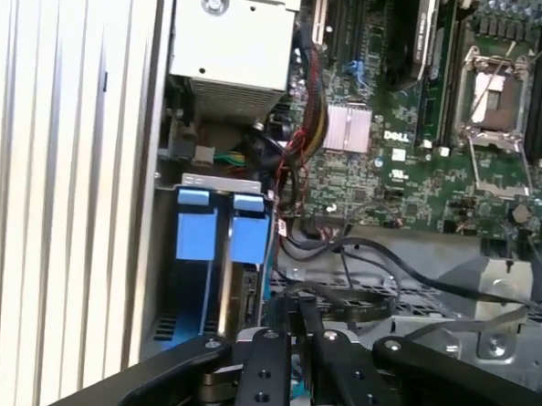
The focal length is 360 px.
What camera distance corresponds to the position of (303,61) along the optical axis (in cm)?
28.0

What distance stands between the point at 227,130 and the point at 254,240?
0.519 feet

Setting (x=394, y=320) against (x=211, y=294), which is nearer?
(x=211, y=294)

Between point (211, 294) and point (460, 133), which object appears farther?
point (460, 133)

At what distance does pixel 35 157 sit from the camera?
32.5cm

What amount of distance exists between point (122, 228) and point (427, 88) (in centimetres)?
32.7

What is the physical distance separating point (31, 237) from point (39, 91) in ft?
0.442

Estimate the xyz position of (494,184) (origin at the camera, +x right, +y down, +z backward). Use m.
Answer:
(0.238, -0.020, -0.388)

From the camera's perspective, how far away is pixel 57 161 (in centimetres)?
32.9

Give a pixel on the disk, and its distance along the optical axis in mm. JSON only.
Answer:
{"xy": [196, 236], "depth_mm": 203}

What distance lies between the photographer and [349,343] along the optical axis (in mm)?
102

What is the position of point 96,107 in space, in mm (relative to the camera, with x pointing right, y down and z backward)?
(-164, -90, -333)

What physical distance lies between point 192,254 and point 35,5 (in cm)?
28.8

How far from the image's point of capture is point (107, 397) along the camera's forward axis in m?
0.077

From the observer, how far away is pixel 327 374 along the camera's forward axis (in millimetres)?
91

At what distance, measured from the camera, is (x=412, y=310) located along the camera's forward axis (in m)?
0.309

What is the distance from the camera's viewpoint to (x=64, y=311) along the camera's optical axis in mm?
339

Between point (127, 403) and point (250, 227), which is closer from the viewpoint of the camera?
point (127, 403)
